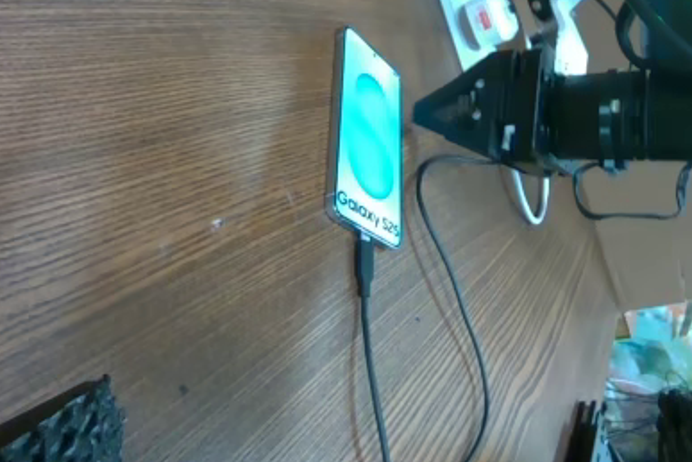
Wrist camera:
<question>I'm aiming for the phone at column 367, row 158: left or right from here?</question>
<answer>Left, judging by the image.</answer>
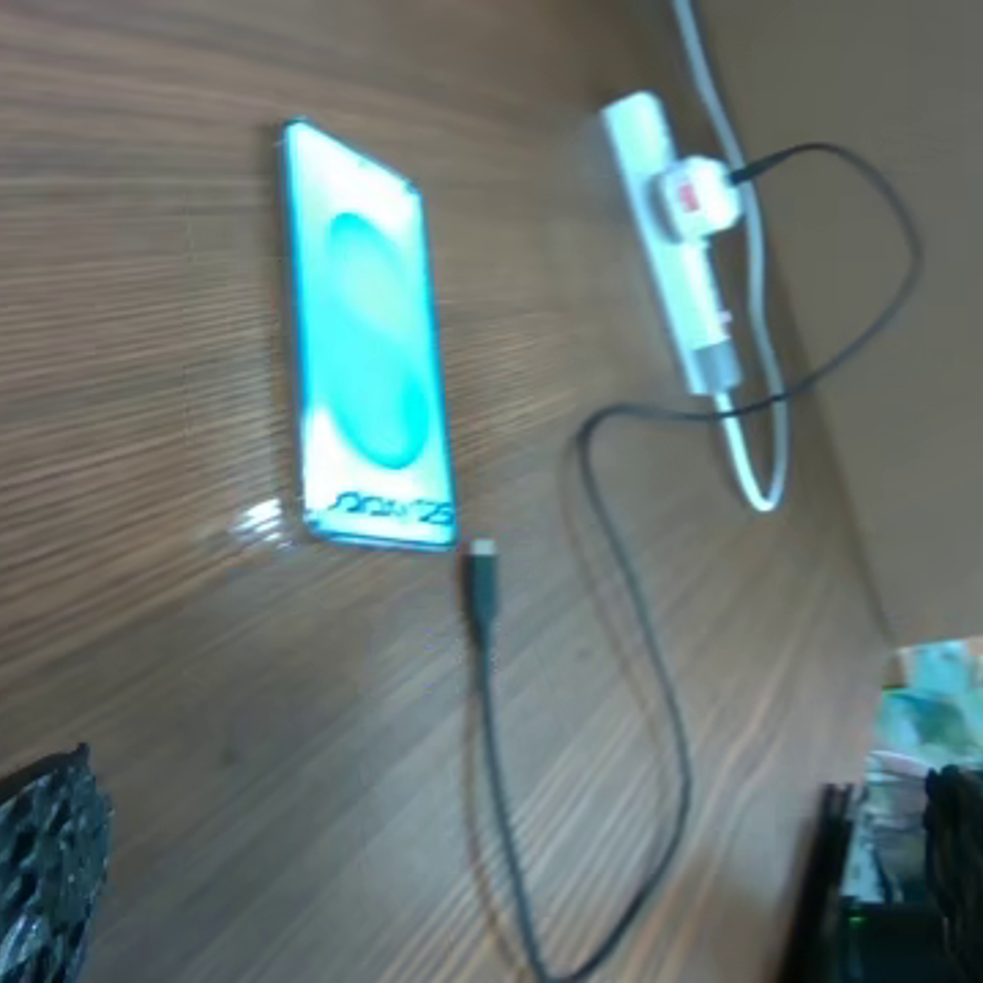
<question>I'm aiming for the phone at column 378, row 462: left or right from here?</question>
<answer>Left, judging by the image.</answer>
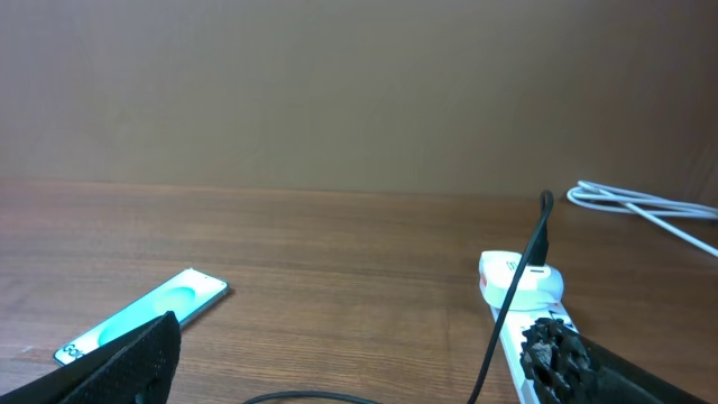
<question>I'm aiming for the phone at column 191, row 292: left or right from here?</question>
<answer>Left, judging by the image.</answer>
